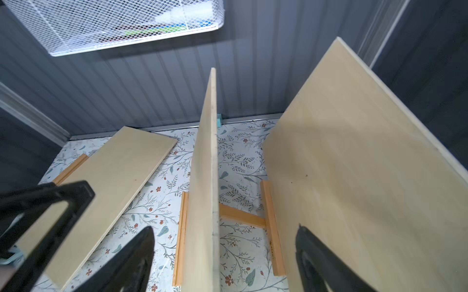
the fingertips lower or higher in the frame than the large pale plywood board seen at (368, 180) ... lower
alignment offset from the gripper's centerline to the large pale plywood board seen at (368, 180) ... right 173 millimeters and down 41 millimeters
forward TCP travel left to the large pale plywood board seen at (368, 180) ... 100 millimeters
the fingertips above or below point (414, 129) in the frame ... below
